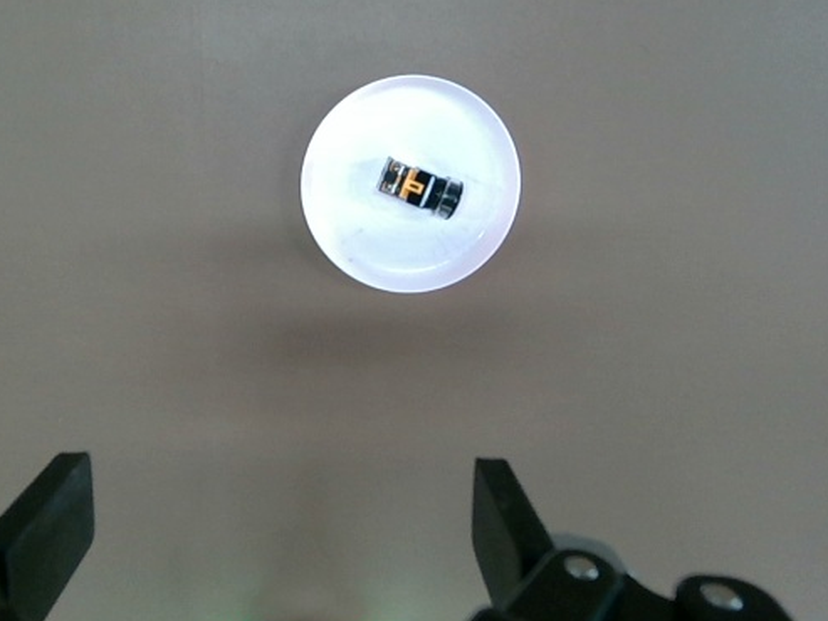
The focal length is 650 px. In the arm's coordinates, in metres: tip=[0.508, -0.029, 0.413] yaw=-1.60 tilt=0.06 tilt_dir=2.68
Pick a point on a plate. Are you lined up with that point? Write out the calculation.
Plate: pixel (425, 125)
Where the gripper would land: (327, 224)
Error right in the image ≈ 0.086 m
Error up in the image ≈ 0.085 m
Image right, in the arm's axes = (cos(yaw), sin(yaw)) = (cos(-1.60), sin(-1.60)) = (-0.029, -1.000)
Image up, in the arm's axes = (-sin(yaw), cos(yaw)) = (1.000, -0.029)
Move = error right × image right + error up × image up = 0.086 × (-0.029, -1.000) + 0.085 × (1.000, -0.029) = (0.083, -0.088) m
New position = tip + move = (0.508, -0.029) + (0.083, -0.088) = (0.591, -0.117) m
Length of the move = √(0.083² + (-0.088)²) = 0.121 m
Lined up (within 0.02 m)? 0.121 ≥ 0.02, so no
